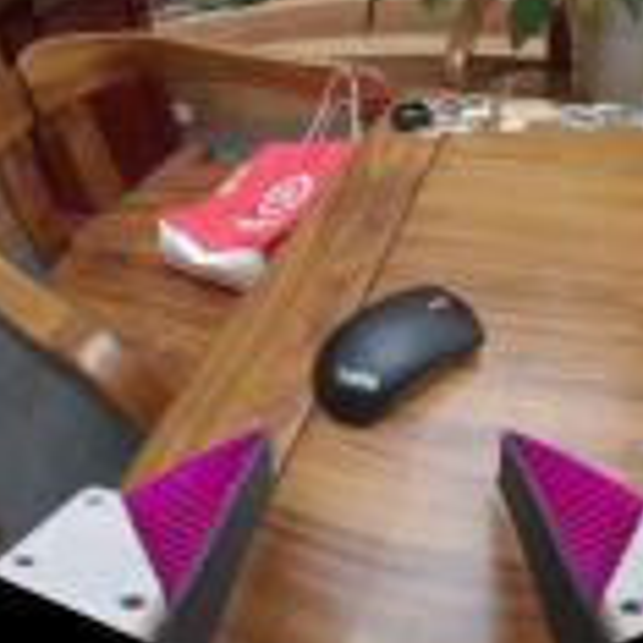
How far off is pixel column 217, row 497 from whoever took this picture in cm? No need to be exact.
Approx. 12 centimeters
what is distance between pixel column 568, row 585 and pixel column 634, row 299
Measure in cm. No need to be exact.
Approx. 25 centimeters
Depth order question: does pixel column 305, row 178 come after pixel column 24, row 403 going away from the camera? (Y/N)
N
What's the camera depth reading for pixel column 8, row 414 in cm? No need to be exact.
Approx. 108 centimeters
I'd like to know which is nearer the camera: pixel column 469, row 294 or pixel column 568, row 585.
Pixel column 568, row 585
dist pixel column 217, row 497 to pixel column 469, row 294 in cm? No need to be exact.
Approx. 22 centimeters
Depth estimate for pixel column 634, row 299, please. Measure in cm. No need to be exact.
Approx. 26 centimeters
